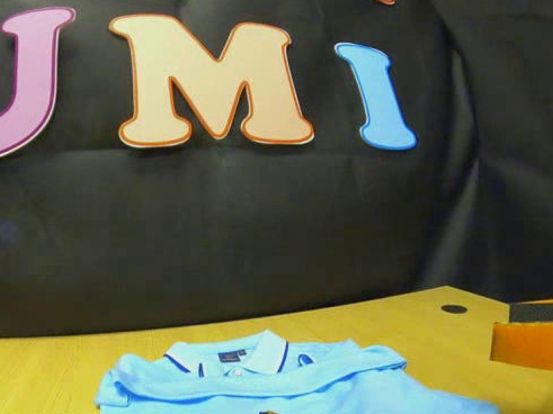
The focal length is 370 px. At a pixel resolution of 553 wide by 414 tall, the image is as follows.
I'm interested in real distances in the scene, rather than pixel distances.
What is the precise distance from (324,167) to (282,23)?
0.353m

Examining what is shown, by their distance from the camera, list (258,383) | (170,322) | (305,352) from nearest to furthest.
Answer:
1. (258,383)
2. (305,352)
3. (170,322)

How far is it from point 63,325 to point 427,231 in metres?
0.766

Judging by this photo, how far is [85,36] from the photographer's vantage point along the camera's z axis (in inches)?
19.83

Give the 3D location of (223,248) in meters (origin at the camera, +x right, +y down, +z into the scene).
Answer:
(-0.086, 0.076, 0.583)

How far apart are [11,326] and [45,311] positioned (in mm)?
74

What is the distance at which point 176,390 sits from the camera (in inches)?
12.47

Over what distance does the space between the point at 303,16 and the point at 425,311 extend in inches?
27.49

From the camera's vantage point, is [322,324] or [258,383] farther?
[322,324]

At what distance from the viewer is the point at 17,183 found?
1.481 feet

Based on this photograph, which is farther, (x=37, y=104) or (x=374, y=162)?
(x=374, y=162)

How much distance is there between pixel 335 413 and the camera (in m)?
0.289

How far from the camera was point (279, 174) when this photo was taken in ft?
2.060

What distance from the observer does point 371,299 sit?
0.702 metres

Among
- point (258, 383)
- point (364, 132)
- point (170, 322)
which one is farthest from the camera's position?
point (364, 132)

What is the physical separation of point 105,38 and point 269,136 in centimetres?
34.6

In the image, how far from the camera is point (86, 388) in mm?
316

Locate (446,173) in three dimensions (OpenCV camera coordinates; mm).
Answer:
(420, -109, 809)

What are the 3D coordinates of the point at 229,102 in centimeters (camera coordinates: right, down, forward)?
(-6.9, -20.4, 59.7)

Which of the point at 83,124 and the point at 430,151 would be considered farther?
the point at 430,151

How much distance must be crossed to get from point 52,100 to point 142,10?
0.267 metres

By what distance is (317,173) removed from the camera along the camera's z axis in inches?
25.90

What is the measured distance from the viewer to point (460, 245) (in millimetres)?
818
